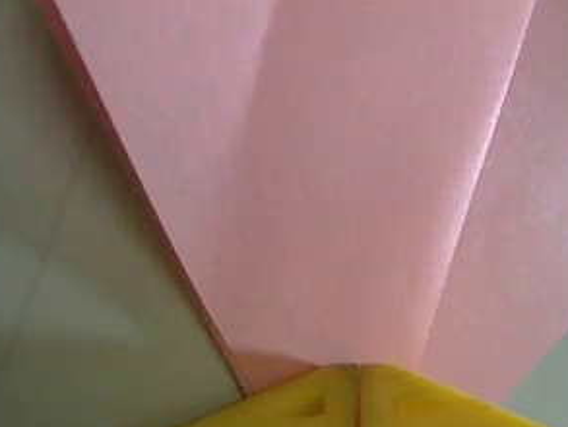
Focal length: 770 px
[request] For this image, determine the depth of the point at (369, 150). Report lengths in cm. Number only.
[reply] 8.6
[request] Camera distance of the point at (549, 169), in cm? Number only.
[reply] 10.7
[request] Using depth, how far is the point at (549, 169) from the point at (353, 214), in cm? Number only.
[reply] 3.6
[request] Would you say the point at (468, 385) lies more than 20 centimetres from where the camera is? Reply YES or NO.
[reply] NO
